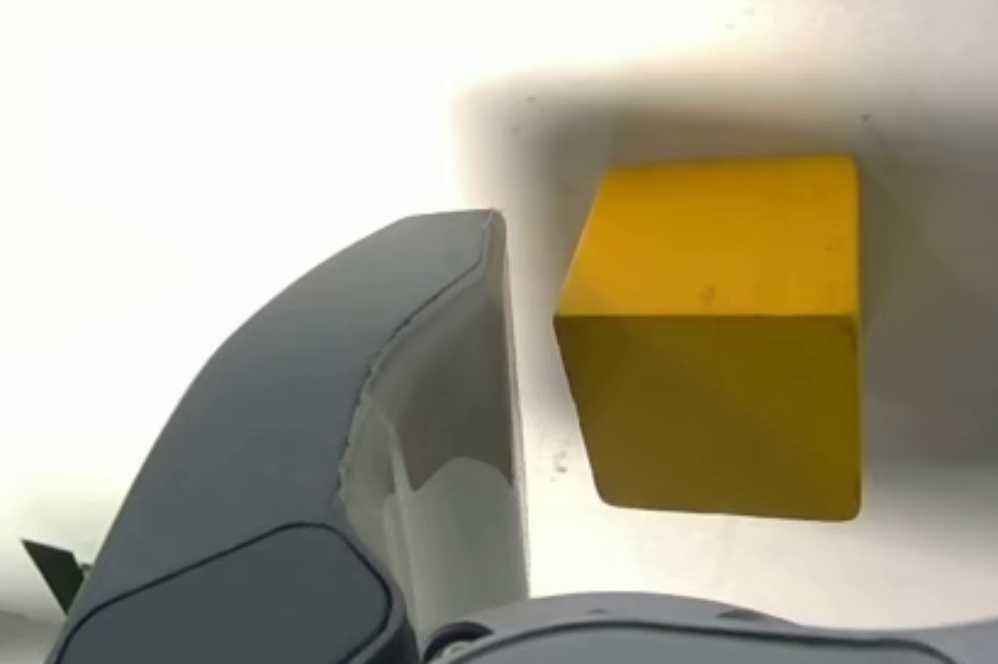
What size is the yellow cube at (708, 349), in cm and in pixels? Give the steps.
True size ≈ 5.5 cm
Endpoints: (708, 161), (708, 511)
Size in the image = 511 - 161 = 350 px
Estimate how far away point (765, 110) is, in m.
0.146
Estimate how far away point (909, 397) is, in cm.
17.3
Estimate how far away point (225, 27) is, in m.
0.165
